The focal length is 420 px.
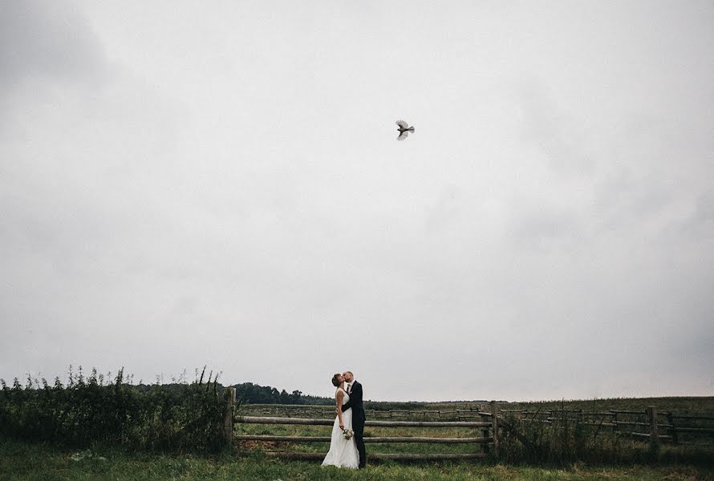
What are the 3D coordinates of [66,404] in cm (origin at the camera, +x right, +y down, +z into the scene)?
(-737, 416, 1071)

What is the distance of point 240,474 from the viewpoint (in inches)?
339

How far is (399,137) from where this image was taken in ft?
55.8

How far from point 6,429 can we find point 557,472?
539 inches

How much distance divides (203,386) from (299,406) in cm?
5323

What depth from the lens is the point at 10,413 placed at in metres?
10.9

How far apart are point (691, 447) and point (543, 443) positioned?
4.64m

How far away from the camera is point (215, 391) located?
10844 mm

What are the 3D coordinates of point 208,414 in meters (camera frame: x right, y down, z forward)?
(-3.72, 4.37, 10.63)

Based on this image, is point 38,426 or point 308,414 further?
point 308,414

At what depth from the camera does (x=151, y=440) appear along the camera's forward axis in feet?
33.9

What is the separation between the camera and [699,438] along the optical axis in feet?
57.7

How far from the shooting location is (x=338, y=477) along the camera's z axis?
337 inches

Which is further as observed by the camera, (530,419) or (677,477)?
(530,419)

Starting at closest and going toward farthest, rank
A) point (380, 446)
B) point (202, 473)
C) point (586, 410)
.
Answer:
point (202, 473), point (380, 446), point (586, 410)

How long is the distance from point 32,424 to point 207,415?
14.7 feet

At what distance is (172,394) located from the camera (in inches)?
425

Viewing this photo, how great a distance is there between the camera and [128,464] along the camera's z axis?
355 inches

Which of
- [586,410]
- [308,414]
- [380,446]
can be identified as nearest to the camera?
[380,446]

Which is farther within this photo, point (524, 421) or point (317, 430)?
point (317, 430)

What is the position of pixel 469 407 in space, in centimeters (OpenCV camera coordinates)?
(1245, 1847, 4669)

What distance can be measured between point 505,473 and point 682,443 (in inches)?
394

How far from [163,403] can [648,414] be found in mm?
13803
